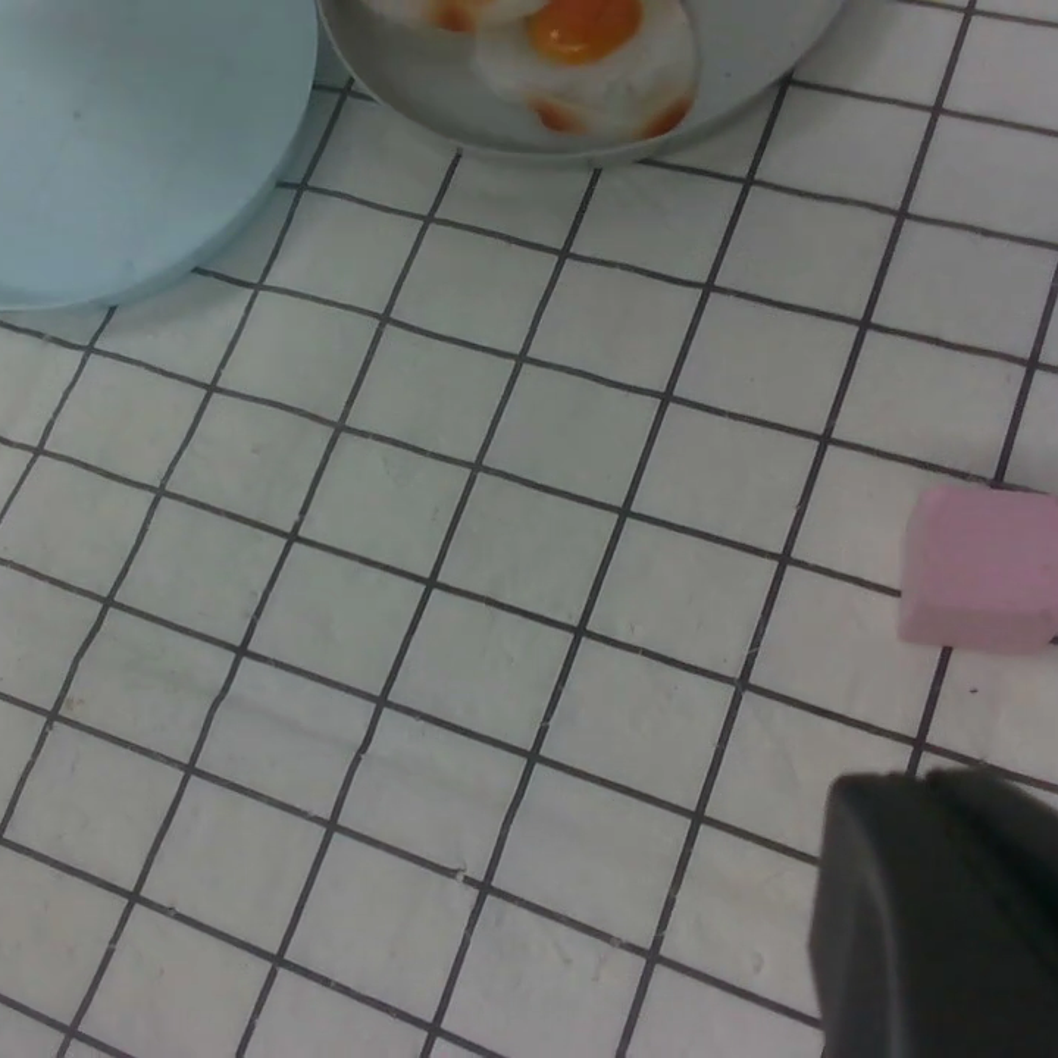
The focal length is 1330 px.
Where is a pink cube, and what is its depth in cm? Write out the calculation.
Pixel: (985, 538)
Opposite edges: (981, 650), (992, 489)
Size in pixels = √((992 − 981)² + (650 − 489)²) = 161 px
Real size ≈ 4.4 cm
Depth = focal length × real size ÷ size in pixels = 1330 × 4.4 ÷ 161 = 36.3 cm
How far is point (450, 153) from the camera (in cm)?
45.8
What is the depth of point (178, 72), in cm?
48.9
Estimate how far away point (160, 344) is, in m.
0.46
